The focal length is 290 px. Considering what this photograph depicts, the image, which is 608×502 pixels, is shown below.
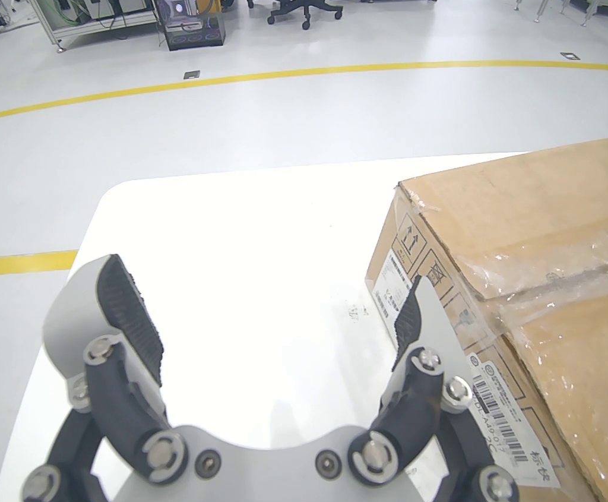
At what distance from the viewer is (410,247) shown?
9.99 inches

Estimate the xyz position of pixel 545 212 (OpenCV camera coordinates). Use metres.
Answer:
(0.191, -0.030, 0.237)

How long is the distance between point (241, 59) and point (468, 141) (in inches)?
67.04

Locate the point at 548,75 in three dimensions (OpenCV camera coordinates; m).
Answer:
(1.749, -1.257, 2.101)

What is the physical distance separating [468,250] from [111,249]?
1.485 feet

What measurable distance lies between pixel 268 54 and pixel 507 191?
2480 mm

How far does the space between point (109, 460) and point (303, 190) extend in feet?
1.424

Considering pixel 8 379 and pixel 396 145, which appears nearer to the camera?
pixel 8 379

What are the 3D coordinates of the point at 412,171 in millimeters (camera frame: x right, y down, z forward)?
(181, -133, 503)

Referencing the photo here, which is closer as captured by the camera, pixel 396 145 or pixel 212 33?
pixel 396 145

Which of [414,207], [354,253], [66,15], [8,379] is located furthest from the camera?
[66,15]

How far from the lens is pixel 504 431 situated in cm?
19.3

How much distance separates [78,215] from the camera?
123.4 cm

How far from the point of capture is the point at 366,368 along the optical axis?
0.318 m

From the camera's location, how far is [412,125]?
5.529ft

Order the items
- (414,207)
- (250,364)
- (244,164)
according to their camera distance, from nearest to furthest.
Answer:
(414,207), (250,364), (244,164)

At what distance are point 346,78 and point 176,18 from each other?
149.0 cm

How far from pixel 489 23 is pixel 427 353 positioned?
12.007ft

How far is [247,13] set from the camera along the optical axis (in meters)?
2.766

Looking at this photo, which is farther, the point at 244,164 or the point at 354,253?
the point at 244,164

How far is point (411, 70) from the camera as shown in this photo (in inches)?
81.22

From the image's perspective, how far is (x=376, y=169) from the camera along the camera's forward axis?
507 millimetres

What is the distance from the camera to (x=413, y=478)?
0.258m
